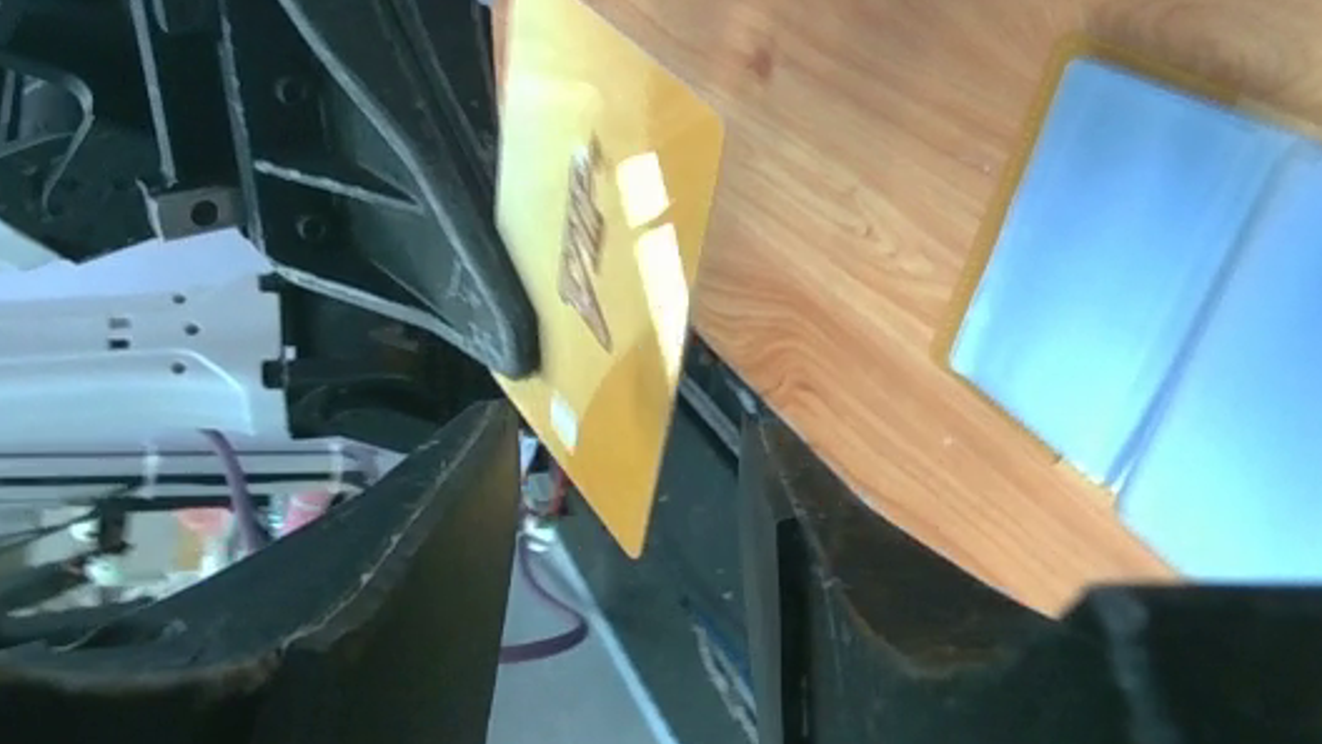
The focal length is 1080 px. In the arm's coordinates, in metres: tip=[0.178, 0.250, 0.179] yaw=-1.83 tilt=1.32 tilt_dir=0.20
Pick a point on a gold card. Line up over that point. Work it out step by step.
Gold card: at (609, 129)
Where the gripper would land: (1273, 444)
Offset right in the picture ~ 0.004 m
Offset up in the picture ~ 0.041 m
Picture right, in the arm's axes = (cos(yaw), sin(yaw)) = (cos(-1.83), sin(-1.83)) = (-0.256, -0.967)
Picture up, in the arm's axes = (-sin(yaw), cos(yaw)) = (0.967, -0.256)
Move = offset right * picture right + offset up * picture up = 0.004 * (-0.256, -0.967) + 0.041 * (0.967, -0.256) = (0.039, -0.014) m
Target = tip + move = (0.178, 0.250) + (0.039, -0.014) = (0.217, 0.236) m
Distance to move = sqrt(0.039**2 + (-0.014)**2) = 0.041 m
Lined up before moving (within 0.02 m)? 0.041 >= 0.02, so no
